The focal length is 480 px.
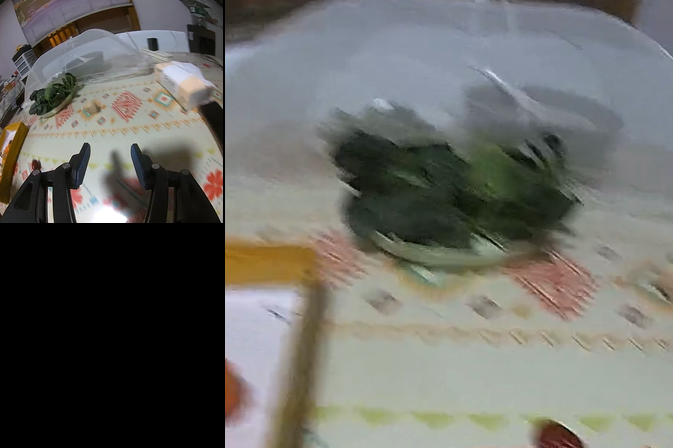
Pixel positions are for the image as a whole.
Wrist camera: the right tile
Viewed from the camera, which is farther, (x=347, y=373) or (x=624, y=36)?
(x=624, y=36)

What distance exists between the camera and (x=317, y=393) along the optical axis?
9.90 inches

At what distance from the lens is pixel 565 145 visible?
0.47 metres

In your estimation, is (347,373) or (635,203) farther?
(635,203)

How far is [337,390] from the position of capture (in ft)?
0.84

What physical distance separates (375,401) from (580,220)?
28.8 centimetres

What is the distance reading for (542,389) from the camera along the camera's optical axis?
0.27 metres

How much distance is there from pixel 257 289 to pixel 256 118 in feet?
0.90

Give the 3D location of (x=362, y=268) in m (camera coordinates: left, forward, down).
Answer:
(0.066, 0.363, 0.032)

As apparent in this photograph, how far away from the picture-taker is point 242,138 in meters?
0.51

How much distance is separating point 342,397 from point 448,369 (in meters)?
0.07

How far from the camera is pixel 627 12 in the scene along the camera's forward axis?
4.451 ft

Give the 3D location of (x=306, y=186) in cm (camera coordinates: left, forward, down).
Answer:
(14.8, 48.8, -4.4)

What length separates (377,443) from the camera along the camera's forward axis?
22.4 centimetres

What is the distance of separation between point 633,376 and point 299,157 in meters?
0.42

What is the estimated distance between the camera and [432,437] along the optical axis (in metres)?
0.23

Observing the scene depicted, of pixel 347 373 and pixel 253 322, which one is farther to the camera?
pixel 253 322

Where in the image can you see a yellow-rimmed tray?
[304, 355]
